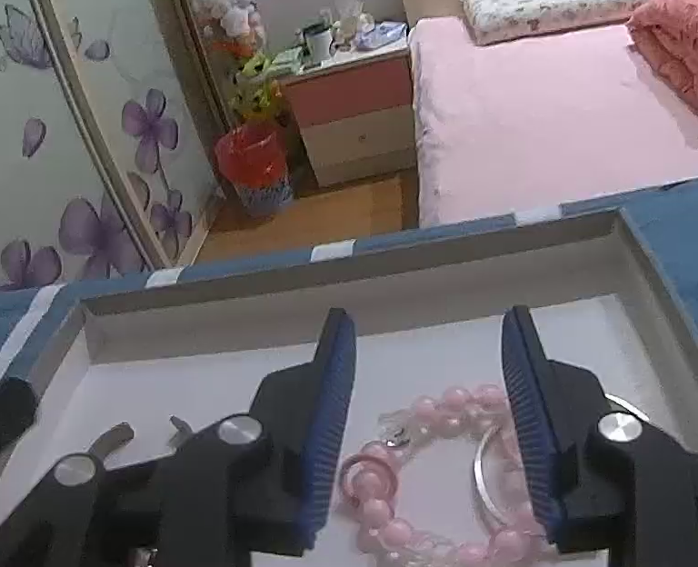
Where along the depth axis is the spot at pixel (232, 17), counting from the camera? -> I'd estimate 1.877 metres.
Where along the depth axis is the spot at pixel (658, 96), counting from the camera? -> I'd estimate 1.043 metres.
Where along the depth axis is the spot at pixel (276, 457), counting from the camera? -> I'd estimate 0.081 metres.
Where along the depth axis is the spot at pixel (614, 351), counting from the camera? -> I'd estimate 0.228 metres.
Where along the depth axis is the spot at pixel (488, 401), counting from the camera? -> I'd estimate 0.231 metres.
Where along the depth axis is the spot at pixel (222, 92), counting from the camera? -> I'd estimate 2.193 metres.
